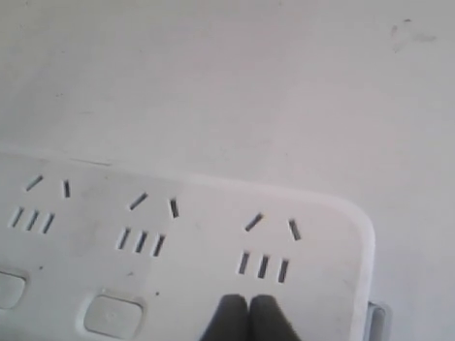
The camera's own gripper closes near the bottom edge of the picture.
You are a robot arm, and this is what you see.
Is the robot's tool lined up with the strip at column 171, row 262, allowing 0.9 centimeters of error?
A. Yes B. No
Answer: B.
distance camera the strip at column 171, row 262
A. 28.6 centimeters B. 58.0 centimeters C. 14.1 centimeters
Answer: C.
